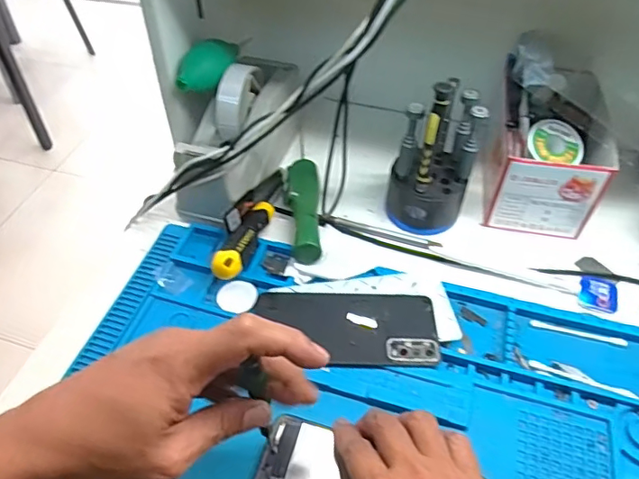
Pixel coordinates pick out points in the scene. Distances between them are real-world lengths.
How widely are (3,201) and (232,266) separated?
1.50 meters

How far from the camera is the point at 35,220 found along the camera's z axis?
5.479 feet

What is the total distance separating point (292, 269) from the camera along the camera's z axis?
0.50m

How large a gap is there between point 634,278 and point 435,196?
20.7 cm

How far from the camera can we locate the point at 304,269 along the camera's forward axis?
1.649ft

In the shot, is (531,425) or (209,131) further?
(209,131)

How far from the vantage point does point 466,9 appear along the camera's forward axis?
1.937 ft

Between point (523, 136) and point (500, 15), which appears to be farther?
point (500, 15)

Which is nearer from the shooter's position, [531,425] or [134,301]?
[531,425]

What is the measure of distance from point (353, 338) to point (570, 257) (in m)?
0.25

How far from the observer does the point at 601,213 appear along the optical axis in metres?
0.57

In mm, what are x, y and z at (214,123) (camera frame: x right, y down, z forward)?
(-111, -123, 546)

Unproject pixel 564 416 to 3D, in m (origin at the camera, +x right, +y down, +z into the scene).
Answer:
(0.192, 0.139, 0.418)

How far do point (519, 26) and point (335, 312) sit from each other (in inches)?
15.14

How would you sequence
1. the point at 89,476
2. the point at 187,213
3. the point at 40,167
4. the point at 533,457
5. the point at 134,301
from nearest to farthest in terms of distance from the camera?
1. the point at 89,476
2. the point at 533,457
3. the point at 134,301
4. the point at 187,213
5. the point at 40,167

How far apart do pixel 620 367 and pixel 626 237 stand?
6.65 inches

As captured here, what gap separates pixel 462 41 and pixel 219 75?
284 mm

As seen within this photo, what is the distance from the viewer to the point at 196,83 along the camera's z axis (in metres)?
0.52

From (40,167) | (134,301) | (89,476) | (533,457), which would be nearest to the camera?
(89,476)

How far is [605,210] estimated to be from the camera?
578 millimetres

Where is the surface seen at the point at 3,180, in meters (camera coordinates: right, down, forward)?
(-1.019, -0.190, 1.629)

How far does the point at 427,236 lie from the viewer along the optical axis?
0.54 meters

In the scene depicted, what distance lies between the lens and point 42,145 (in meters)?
1.74
